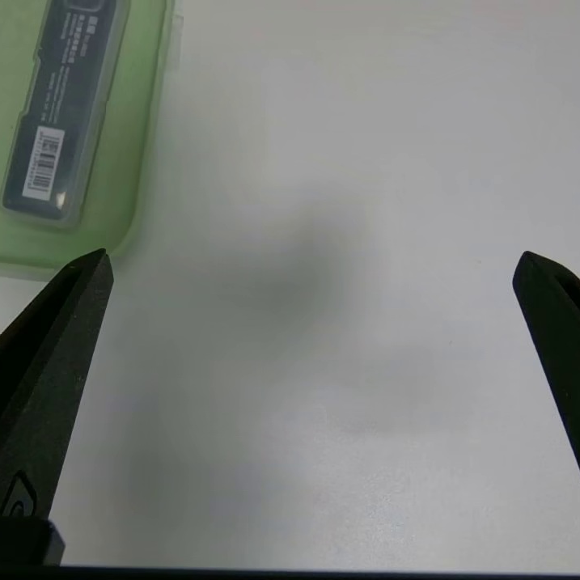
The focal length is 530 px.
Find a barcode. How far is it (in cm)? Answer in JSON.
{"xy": [44, 162], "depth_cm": 24.4}
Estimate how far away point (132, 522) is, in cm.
24.7
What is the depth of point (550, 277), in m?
0.103
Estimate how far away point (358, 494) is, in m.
0.247
